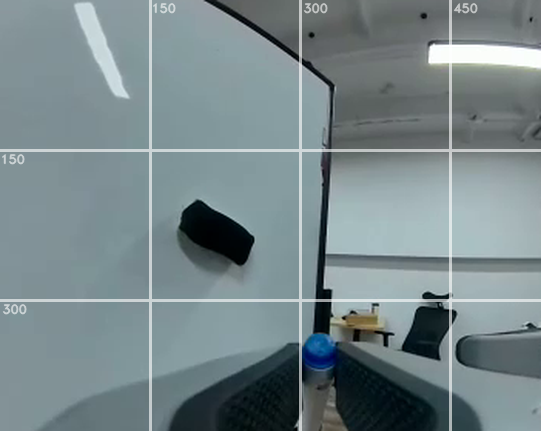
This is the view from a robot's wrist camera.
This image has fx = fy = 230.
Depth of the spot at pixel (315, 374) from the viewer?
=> 97 millimeters
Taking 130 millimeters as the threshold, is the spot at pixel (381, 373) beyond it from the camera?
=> no
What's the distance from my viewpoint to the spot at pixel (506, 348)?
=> 96 millimeters
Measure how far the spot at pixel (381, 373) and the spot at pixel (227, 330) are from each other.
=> 337 millimeters
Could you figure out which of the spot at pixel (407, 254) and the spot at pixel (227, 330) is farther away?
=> the spot at pixel (407, 254)
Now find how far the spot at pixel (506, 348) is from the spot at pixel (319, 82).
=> 690 millimeters
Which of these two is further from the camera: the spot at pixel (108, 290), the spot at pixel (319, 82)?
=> the spot at pixel (319, 82)
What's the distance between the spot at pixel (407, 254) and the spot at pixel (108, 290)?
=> 2715 millimeters
